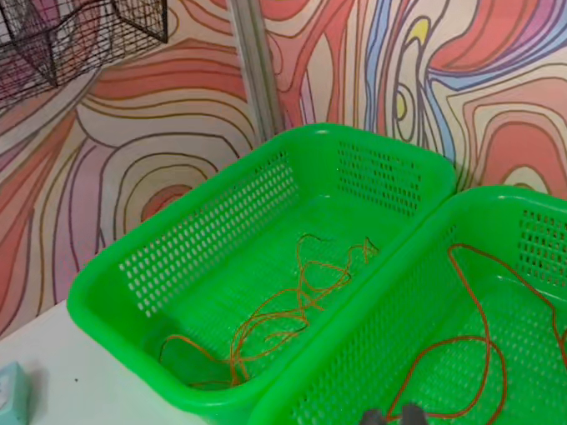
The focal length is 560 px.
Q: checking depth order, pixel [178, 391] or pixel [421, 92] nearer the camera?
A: Pixel [178, 391] is in front.
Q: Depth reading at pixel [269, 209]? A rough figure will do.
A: Estimated at 76 centimeters.
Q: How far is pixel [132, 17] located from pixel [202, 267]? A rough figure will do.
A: The distance is about 29 centimeters.
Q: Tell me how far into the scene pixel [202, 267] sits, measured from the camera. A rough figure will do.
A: The camera is 70 centimeters from pixel [202, 267].
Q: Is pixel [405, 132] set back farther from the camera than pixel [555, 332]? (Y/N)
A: Y
